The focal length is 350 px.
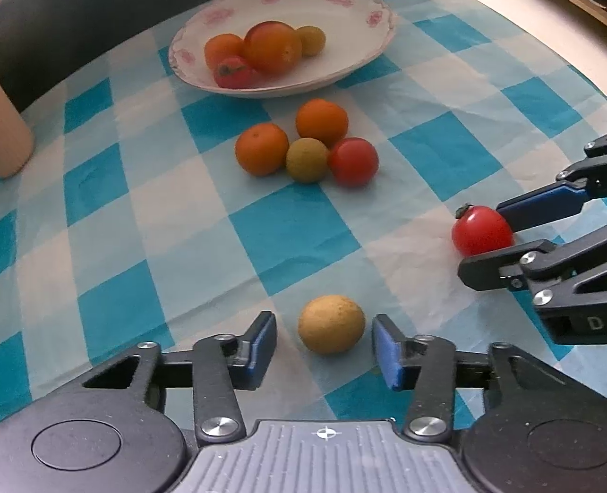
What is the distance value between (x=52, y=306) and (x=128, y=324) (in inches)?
2.63

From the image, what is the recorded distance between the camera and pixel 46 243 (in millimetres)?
210

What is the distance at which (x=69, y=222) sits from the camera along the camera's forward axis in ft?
0.707

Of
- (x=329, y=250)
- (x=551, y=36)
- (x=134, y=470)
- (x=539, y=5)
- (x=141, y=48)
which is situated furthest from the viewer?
(x=539, y=5)

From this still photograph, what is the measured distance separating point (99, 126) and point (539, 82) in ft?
1.256

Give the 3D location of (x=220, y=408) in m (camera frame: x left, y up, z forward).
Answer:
(0.019, -0.036, 0.072)

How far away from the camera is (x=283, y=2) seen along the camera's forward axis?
0.936ft

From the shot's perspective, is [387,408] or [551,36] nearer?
[387,408]

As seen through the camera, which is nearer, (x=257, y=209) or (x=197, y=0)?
(x=257, y=209)

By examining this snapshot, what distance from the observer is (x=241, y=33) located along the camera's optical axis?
0.909 ft

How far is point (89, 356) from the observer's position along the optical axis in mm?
172

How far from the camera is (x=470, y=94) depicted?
23.0 centimetres

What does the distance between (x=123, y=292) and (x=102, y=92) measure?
0.716 feet

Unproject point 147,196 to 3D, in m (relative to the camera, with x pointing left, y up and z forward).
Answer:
(0.104, 0.033, 0.218)

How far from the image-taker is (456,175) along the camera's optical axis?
0.201 meters

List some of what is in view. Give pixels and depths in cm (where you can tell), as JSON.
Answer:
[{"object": "plate", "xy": [365, 45]}, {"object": "tomato", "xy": [482, 231], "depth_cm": 15.7}, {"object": "checked cloth", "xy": [289, 224], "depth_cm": 19.8}, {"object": "tan fruit", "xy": [332, 324], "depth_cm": 14.6}]

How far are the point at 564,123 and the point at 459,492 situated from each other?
28.2 cm

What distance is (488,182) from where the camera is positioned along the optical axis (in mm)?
197
